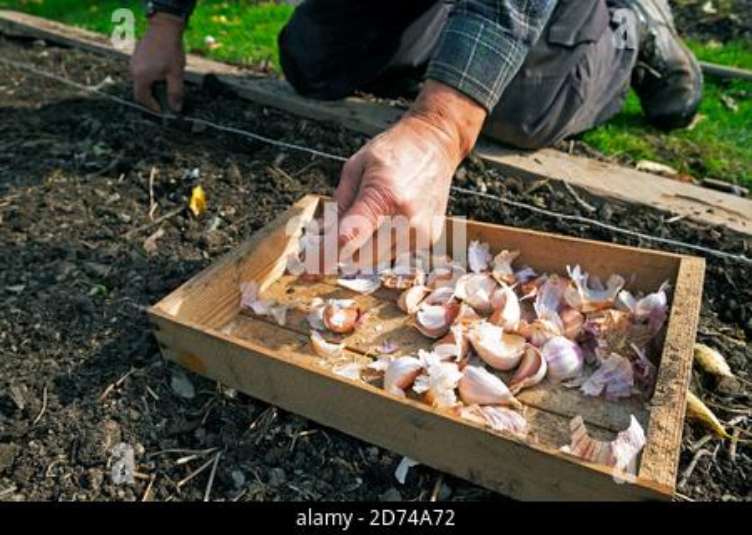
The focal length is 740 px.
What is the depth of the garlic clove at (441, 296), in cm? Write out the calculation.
Opposite edges: (426, 296), (453, 296)
True span ≈ 2.2 cm
Span in the image = 453 - 426 = 27 px
Distance from the camera = focal length * true span / span in the image = 740 * 2.2 / 27 = 60.3 cm
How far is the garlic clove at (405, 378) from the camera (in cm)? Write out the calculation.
Opposite edges: (413, 356), (388, 392)
True span ≈ 3.0 cm
Span in the image = sqrt((413 - 388)^2 + (392 - 356)^2) = 44 px
Distance from the camera = focal length * true span / span in the image = 740 * 3.0 / 44 = 50.5 cm
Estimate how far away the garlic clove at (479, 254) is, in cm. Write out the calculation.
Opposite edges: (478, 240), (478, 273)
True span ≈ 2.7 cm
Span in the image = 273 - 240 = 33 px
Distance from the camera = focal length * true span / span in the image = 740 * 2.7 / 33 = 60.5 cm
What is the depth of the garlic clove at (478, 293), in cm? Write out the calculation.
Opposite edges: (455, 289), (496, 289)
True span ≈ 3.3 cm
Span in the image = 496 - 455 = 41 px
Distance from the camera = focal length * true span / span in the image = 740 * 3.3 / 41 = 59.6 cm
